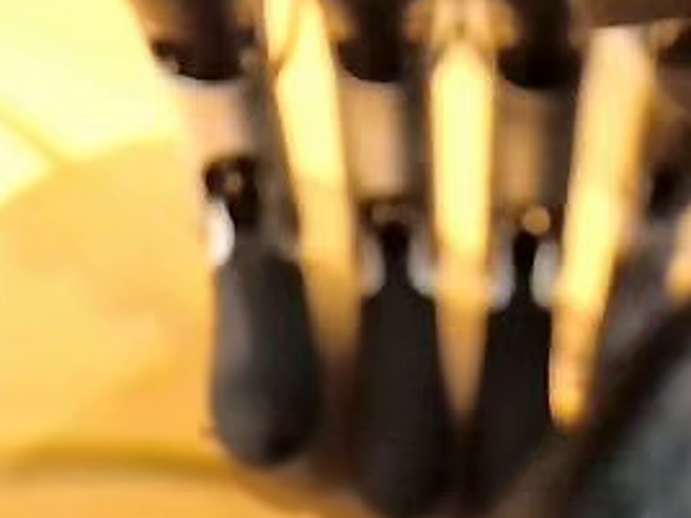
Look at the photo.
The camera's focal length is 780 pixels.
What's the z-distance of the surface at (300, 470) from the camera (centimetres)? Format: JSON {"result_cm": 8.4}
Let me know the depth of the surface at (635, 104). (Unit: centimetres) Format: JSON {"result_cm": 7.6}
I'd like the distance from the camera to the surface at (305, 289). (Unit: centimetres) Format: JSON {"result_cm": 8.8}
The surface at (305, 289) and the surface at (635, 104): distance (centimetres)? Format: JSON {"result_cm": 3.9}
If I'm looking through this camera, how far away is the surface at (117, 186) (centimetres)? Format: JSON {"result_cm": 10.7}
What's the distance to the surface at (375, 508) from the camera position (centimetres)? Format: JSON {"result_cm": 8.5}
